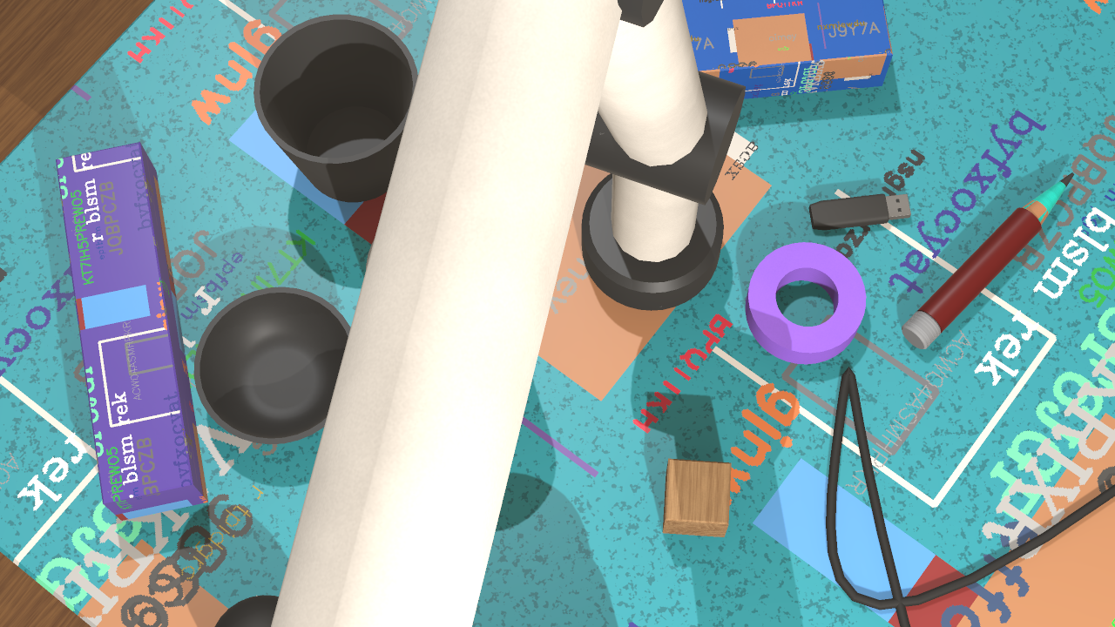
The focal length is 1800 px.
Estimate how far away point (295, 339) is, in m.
0.930
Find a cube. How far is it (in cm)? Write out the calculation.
Position in the image: (697, 497)
Edges: (695, 534), (699, 460)
Size in the image = √((699 - 695)² + (534 - 460)²) = 74 px
True size ≈ 3.7 cm
Depth = focal length × true size / size in the image = 1800 × 3.7 / 74 = 90.0 cm
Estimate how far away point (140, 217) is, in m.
0.917
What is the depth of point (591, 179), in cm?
96.2
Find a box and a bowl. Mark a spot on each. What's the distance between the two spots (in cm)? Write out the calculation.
Box: at (130, 333), depth ≈ 89.6 cm
Bowl: at (271, 364), depth ≈ 92.7 cm
Offset across the image ≈ 6.7 cm
Depth offset = 92.7 - 89.6 = 3.1 cm
Distance = √(offset across the image² + depth offset²) = √(6.7² + 3.1²) = 7.4 cm
